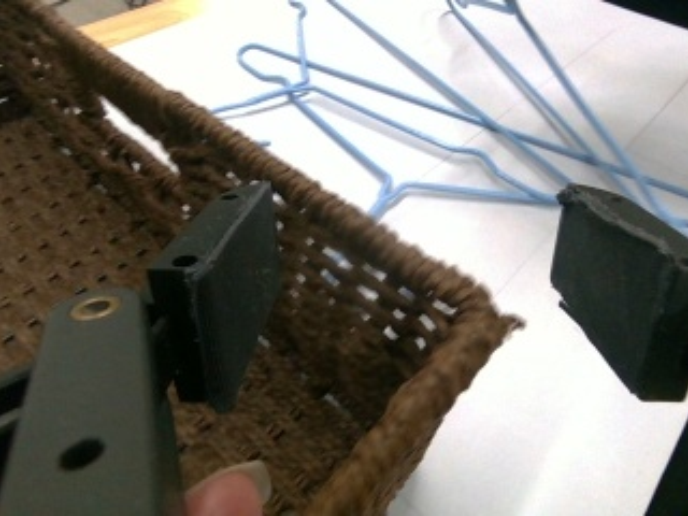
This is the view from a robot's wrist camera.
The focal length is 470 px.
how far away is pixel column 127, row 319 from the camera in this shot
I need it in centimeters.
7.3 cm
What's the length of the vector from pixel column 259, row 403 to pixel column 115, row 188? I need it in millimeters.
162 mm
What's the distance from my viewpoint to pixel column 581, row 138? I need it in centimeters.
34.6 cm
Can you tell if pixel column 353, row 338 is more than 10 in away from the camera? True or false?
false
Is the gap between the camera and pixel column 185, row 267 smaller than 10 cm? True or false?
true
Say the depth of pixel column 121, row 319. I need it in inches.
2.9 in
